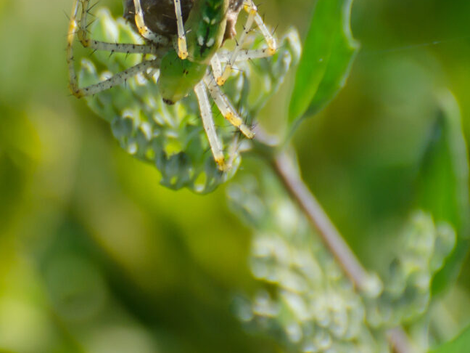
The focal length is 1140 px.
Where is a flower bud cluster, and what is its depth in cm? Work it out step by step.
Location: (324, 287)
Edge pixels: (251, 256), (426, 309)
Span in pixels = √((426 − 251)² + (309 − 256)²) = 183 px
Actual span ≈ 2.1 cm
Depth = focal length × actual span / span in pixels = 1140 × 2.1 / 183 = 13.1 cm
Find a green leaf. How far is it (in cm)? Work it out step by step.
Location: (447, 188)
Edge pixels: (444, 99), (450, 283)
Span in pixels = √((450 − 444)² + (283 − 99)²) = 184 px
Actual span ≈ 2.1 cm
Depth = focal length × actual span / span in pixels = 1140 × 2.1 / 184 = 13.0 cm
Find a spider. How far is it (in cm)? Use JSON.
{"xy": [189, 19], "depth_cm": 11.0}
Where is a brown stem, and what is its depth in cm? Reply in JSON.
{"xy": [333, 240], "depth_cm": 12.8}
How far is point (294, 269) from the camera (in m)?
0.134
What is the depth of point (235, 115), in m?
0.121
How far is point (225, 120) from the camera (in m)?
0.123
